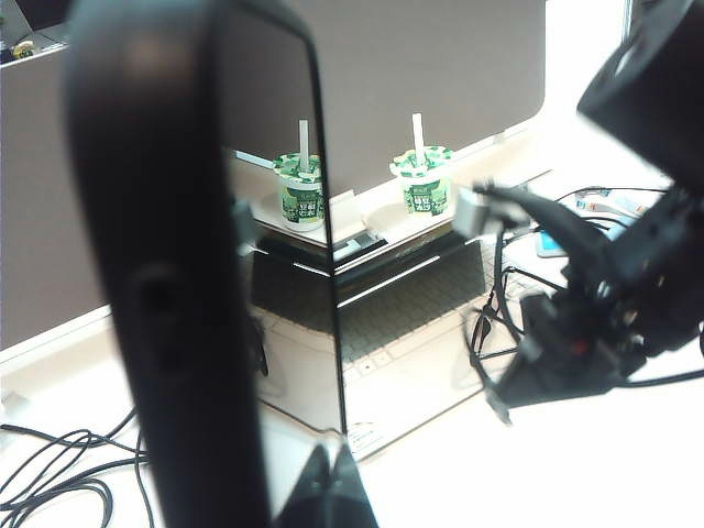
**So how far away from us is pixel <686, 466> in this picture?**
40 centimetres

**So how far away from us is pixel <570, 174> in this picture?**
79 centimetres

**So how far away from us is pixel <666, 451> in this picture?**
41 centimetres

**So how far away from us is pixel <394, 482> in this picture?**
44 centimetres

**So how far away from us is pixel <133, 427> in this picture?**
55 centimetres

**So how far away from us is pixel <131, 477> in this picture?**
50 centimetres

